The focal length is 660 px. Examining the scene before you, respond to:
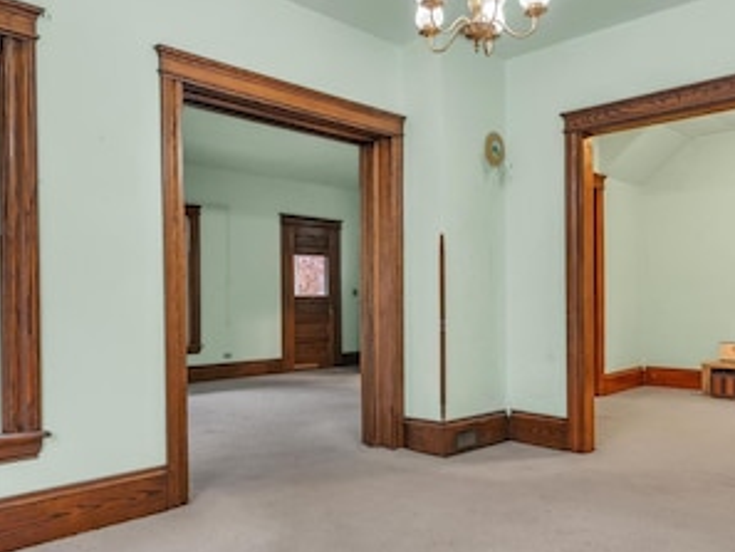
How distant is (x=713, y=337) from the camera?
7281mm

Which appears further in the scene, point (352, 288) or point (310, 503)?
point (352, 288)

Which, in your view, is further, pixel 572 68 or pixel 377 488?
pixel 572 68

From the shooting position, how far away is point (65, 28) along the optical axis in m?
2.92

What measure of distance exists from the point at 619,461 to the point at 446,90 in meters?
2.62

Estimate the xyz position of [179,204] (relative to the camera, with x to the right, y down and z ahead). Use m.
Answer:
(-0.94, -0.35, 3.29)

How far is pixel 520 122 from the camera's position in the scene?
4763 mm

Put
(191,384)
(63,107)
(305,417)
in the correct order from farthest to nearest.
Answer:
(191,384) → (305,417) → (63,107)

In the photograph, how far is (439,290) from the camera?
4.38 meters

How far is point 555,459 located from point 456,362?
87cm

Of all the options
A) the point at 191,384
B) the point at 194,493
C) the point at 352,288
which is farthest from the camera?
the point at 352,288

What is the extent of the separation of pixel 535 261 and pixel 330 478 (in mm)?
2076

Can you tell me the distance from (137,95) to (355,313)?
7.50 m

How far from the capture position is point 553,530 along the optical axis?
2.90 metres

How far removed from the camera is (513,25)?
4.34 meters

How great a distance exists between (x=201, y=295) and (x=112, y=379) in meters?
5.58

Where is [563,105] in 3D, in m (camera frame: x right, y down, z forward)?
(1.31, -1.13, 4.54)

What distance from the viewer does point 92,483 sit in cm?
289

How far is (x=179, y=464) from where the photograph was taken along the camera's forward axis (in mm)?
3202

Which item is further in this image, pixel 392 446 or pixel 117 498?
pixel 392 446

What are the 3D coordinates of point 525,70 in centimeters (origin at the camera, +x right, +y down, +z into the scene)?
(110, -143, 474)

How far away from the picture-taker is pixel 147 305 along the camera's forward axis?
10.3 ft

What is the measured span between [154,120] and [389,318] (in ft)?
6.66
